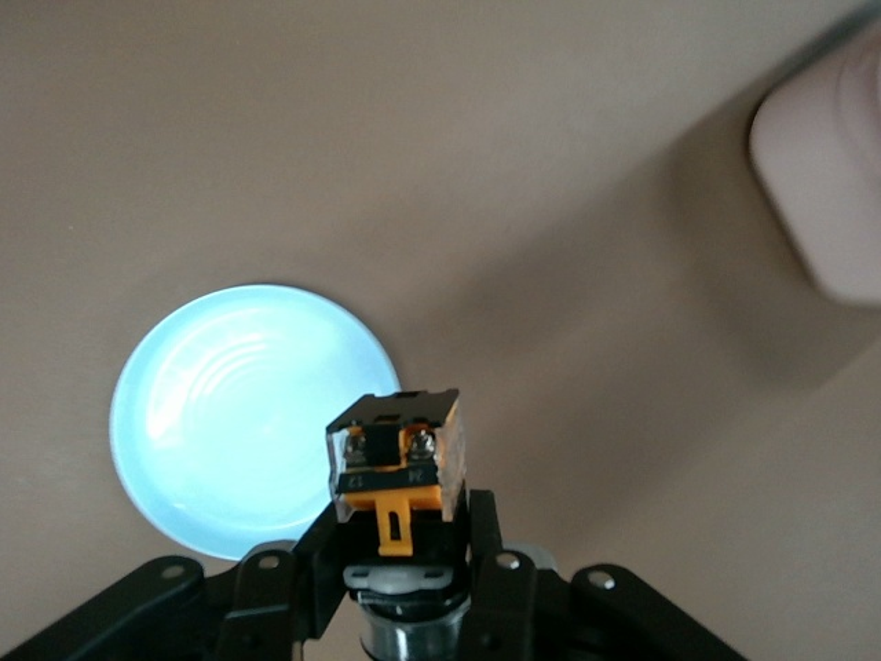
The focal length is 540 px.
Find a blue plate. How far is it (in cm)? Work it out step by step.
Pixel: (230, 391)
Opposite edges: (165, 532), (313, 294)
Size in pixels = √((313 − 165)² + (532 − 294)²) = 280 px
Real size ≈ 18.4 cm
Depth = focal length × real size ÷ size in pixels = 540 × 18.4 ÷ 280 = 35.5 cm
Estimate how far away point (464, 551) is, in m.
0.13
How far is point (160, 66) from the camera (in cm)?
34.8
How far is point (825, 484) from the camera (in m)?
0.48
